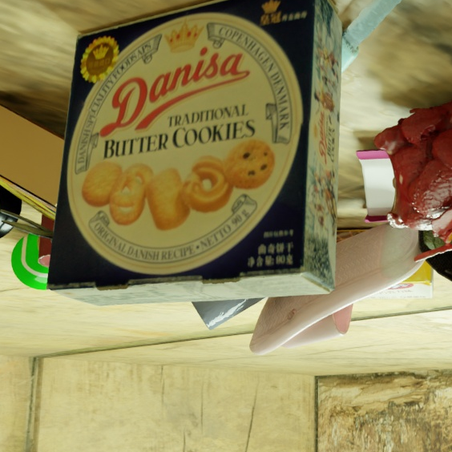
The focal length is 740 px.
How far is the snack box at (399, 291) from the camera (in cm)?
83.9
